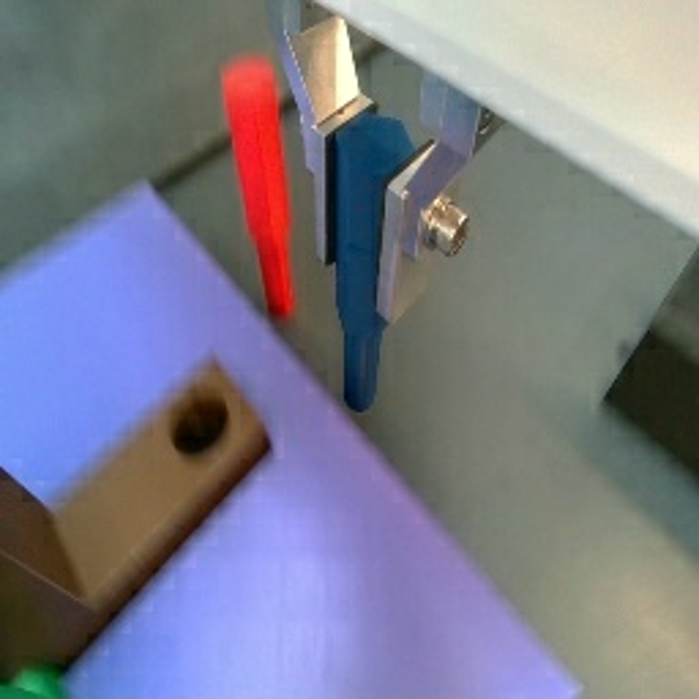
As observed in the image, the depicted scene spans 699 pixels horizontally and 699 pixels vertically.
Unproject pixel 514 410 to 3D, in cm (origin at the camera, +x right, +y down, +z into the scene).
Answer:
(8.6, 2.2, 21.1)

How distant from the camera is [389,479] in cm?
13.9

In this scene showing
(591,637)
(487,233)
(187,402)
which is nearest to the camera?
(187,402)

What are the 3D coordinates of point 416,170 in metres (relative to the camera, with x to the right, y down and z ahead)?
(0.020, -0.036, 0.112)

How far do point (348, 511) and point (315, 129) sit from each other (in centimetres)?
8.9

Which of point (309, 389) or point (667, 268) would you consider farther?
point (667, 268)

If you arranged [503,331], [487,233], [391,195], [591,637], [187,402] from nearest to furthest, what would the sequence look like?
[391,195]
[187,402]
[591,637]
[503,331]
[487,233]

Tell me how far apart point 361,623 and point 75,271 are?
16.2cm

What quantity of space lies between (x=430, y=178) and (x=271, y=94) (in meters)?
0.089

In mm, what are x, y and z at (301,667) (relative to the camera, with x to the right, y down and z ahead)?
(-11, 64, 115)

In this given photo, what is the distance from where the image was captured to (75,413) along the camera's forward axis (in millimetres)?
153

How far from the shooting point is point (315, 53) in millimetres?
121

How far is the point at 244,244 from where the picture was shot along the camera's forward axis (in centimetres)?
27.0

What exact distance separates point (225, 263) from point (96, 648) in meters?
0.178

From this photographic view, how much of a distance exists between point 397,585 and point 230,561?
0.050 metres

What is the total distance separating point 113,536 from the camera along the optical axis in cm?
12.2

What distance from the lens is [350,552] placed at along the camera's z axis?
129 millimetres

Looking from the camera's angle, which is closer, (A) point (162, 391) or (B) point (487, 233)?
(A) point (162, 391)

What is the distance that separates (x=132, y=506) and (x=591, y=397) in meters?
0.208

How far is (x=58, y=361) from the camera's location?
163 millimetres

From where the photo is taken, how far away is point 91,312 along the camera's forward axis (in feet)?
0.572

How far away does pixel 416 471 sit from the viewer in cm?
19.8

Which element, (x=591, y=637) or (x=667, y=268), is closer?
(x=591, y=637)
